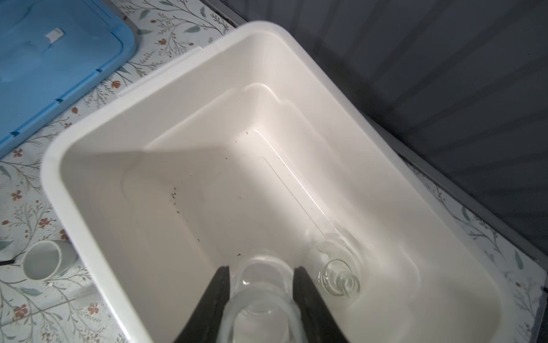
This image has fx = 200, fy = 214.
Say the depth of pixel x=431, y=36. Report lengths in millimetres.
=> Around 261 millimetres
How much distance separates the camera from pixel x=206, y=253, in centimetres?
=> Around 30.0 centimetres
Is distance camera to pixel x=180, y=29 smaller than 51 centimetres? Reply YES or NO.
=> YES
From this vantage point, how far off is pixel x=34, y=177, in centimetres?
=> Around 28.5 centimetres
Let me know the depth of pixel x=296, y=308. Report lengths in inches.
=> Around 3.3 inches
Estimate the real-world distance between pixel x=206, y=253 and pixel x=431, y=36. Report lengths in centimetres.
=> Around 40.7 centimetres
